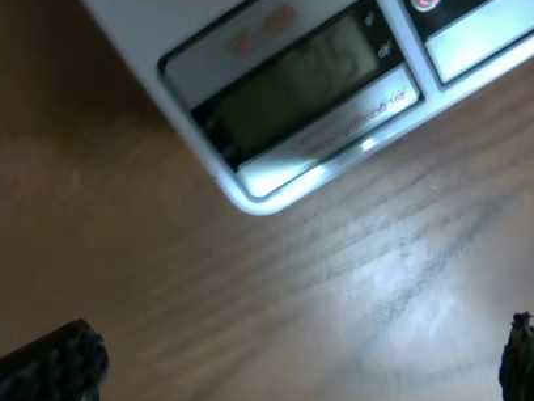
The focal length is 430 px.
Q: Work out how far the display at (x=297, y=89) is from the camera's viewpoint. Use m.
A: 0.134m
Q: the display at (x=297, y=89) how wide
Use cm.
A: 2.0cm
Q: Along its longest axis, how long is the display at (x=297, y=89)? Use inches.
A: 2.0in
